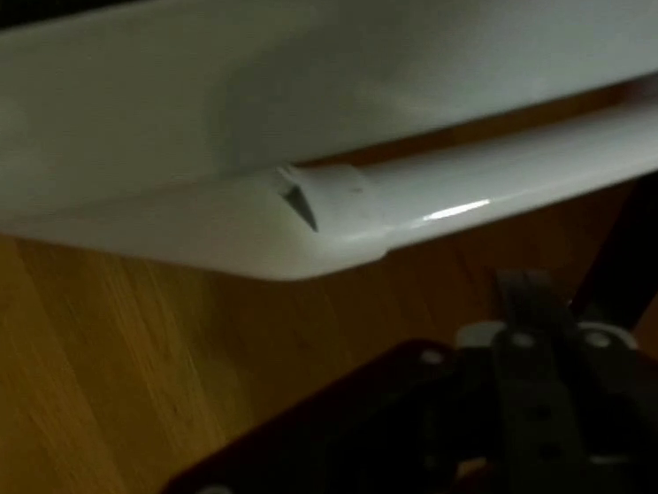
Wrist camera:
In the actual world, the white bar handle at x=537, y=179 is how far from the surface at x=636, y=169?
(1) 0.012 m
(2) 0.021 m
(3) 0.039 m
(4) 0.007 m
(3) 0.039 m
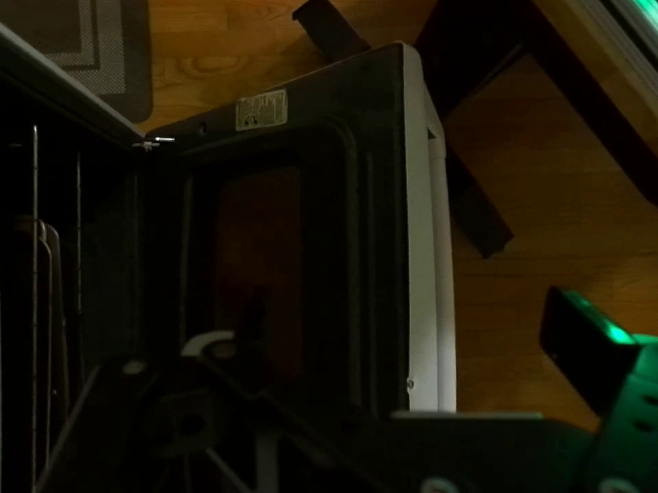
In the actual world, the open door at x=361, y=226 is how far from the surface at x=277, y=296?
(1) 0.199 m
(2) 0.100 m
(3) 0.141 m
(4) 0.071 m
(3) 0.141 m
